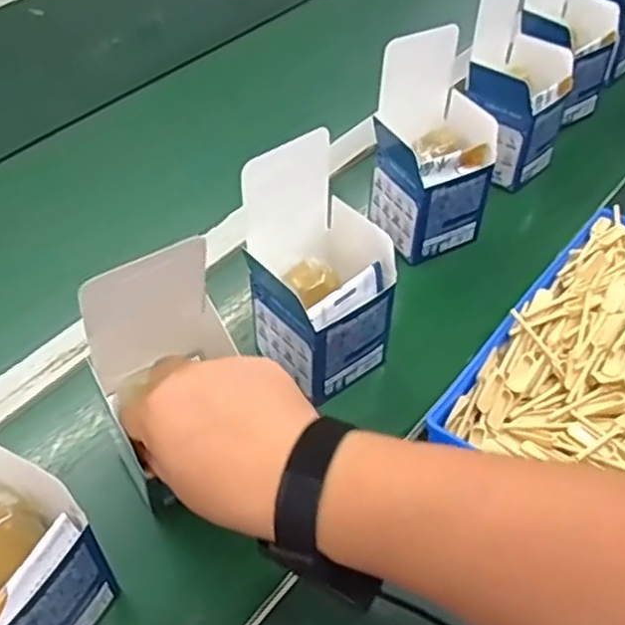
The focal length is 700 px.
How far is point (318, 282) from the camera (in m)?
0.486
